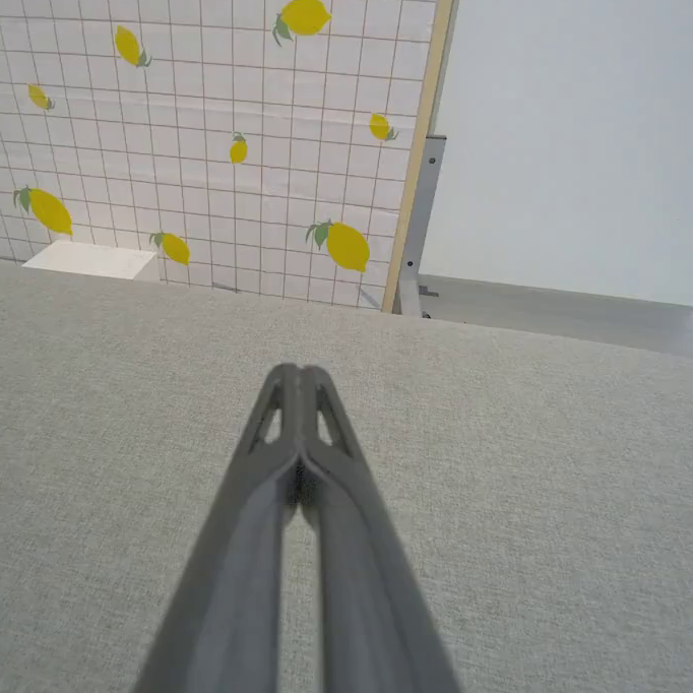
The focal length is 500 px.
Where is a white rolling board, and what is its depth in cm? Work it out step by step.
Position in the image: (70, 256)
Opposite edges: (38, 253), (157, 268)
Apparent span = sqrt((157 - 38)**2 + (268 - 253)**2) = 120 px
Physical span ~ 23.9 cm
Depth = focal length * physical span / apparent span = 500 * 23.9 / 120 = 99.6 cm
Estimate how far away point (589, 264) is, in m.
1.023
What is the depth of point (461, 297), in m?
1.122
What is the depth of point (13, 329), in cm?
37.9
